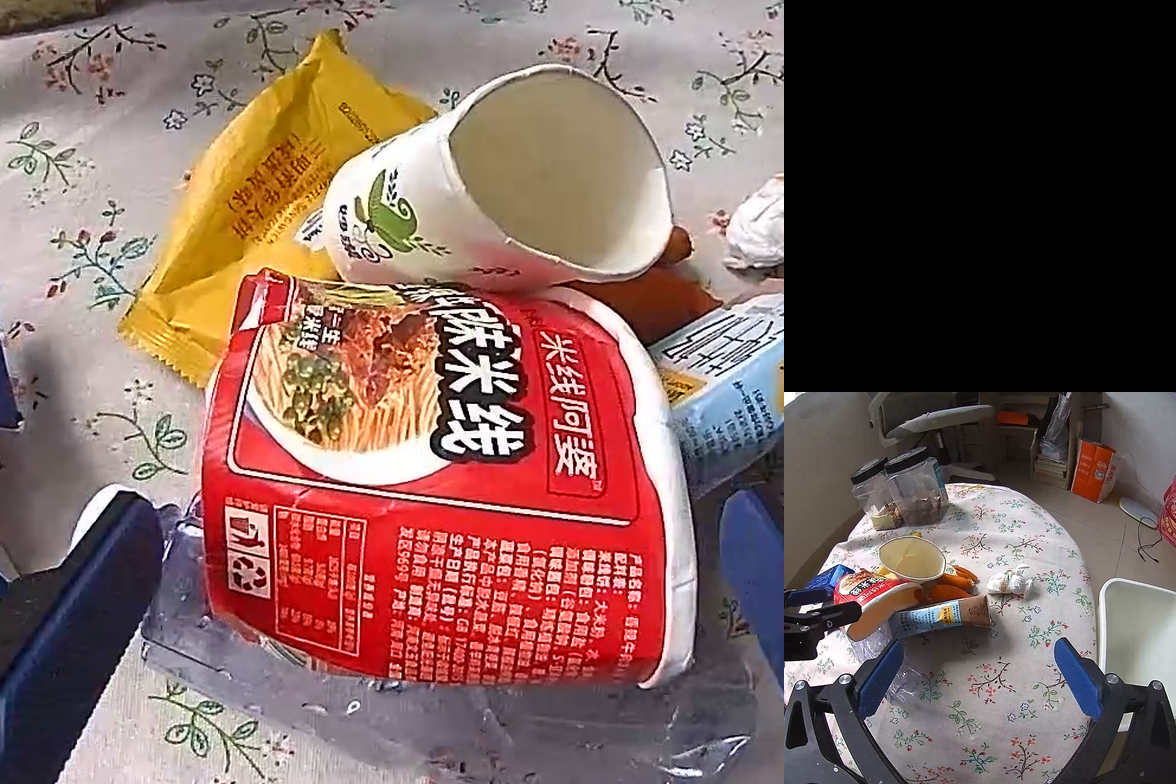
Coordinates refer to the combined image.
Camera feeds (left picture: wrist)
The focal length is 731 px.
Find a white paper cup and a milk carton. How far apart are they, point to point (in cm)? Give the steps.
White paper cup: pixel (517, 181), depth ≈ 16.4 cm
Milk carton: pixel (777, 371), depth ≈ 17.9 cm
Offset in the image plane ≈ 8.5 cm
Depth offset = 17.9 - 16.4 = 1.5 cm
Straight-line distance = √(offset in the image plane² + depth offset²) = √(8.5² + 1.5²) = 8.6 cm
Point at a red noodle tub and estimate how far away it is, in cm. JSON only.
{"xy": [446, 490], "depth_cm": 11.7}
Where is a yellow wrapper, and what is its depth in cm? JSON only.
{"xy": [268, 193], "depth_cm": 23.3}
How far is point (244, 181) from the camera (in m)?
0.229
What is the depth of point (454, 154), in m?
0.151
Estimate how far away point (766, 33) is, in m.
0.328
